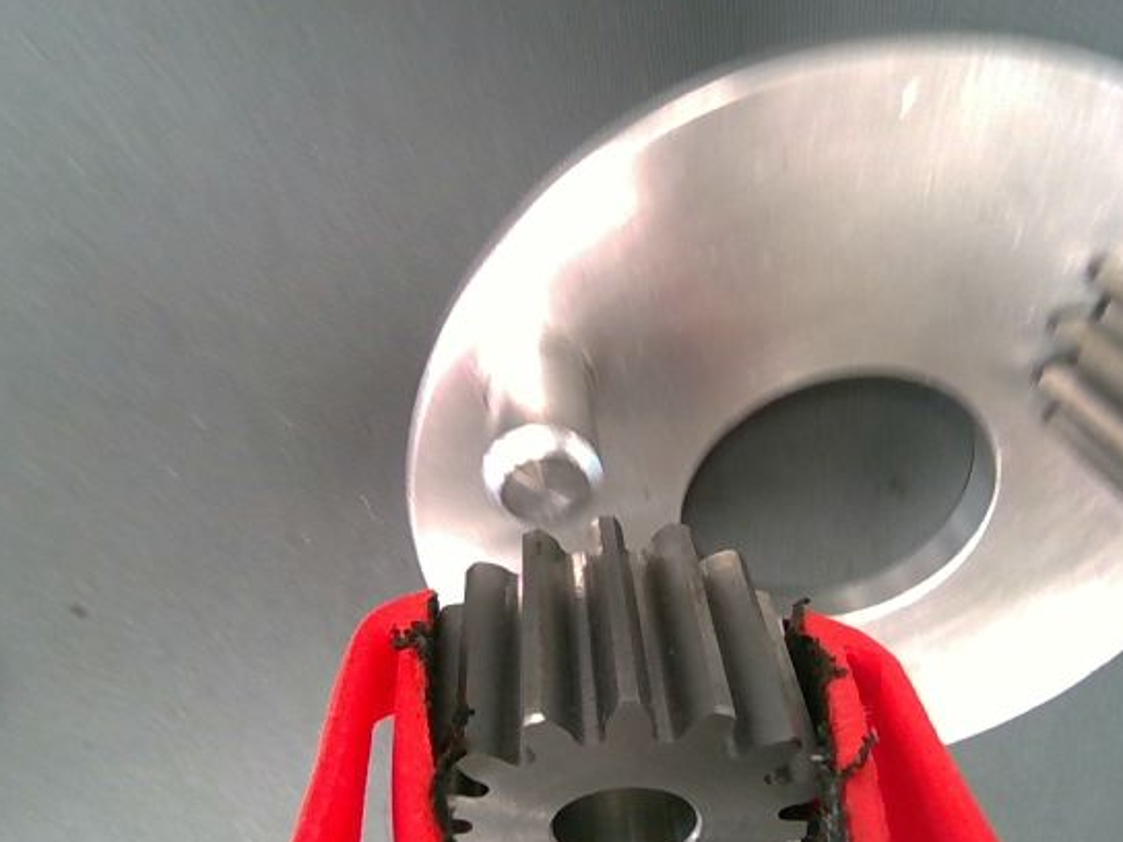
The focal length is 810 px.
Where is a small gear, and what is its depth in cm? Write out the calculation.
Pixel: (620, 700)
Opposite edges: (460, 744), (796, 691)
Size in the image = √((796 − 460)² + (744 − 691)²) = 340 px
Real size ≈ 3.3 cm
Distance = focal length × real size / size in the image = 810 × 3.3 / 340 = 7.9 cm
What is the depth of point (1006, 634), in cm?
14.7
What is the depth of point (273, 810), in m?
0.181
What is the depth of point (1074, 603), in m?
0.143
